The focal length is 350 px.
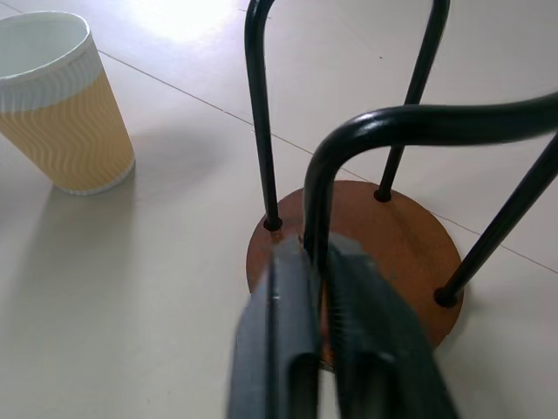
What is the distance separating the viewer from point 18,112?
173mm

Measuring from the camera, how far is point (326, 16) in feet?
1.244

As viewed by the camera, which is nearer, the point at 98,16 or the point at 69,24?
the point at 69,24

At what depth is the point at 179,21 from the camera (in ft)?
1.266

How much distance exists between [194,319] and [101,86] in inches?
5.41

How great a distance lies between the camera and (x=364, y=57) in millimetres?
320

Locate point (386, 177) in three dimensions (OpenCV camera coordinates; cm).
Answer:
(6.2, -1.7, 18.9)

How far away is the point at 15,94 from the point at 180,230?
10.6 centimetres

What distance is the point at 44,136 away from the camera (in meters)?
0.186

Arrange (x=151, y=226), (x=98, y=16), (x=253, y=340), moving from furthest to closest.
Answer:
(x=98, y=16), (x=151, y=226), (x=253, y=340)

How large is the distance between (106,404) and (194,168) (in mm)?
145

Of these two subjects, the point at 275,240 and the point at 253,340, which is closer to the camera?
the point at 253,340

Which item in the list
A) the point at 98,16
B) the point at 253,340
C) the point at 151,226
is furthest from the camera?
the point at 98,16

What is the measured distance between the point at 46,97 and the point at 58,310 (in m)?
0.109

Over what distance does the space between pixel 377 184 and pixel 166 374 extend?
0.153m

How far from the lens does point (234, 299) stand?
174 mm

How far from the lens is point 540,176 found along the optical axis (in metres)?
0.092

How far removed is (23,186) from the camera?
0.235 meters

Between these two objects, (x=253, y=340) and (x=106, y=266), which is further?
(x=106, y=266)

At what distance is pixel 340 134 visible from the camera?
0.207 ft

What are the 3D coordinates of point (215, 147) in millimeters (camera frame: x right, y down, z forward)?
(-43, -44, 250)

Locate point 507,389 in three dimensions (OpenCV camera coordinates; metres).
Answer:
(0.098, 0.076, 0.143)

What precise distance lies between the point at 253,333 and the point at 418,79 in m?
0.122
